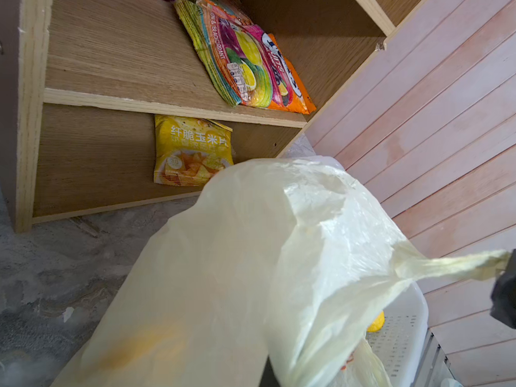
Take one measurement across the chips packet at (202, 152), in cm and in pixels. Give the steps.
Real size ≈ 11.4 cm
Opposite edges: (156, 149), (232, 155)
Size in pixels = √((232 − 156)² + (155 − 149)²) = 76 px
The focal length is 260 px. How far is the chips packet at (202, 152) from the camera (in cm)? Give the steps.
Distance from the camera = focal length × real size / size in pixels = 260 × 11.4 / 76 = 39.0 cm
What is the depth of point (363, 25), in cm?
32.1
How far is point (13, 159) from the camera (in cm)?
19.2
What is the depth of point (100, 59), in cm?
19.5
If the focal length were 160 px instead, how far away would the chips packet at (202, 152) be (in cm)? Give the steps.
Distance from the camera = focal length × real size / size in pixels = 160 × 11.4 / 76 = 24.0 cm
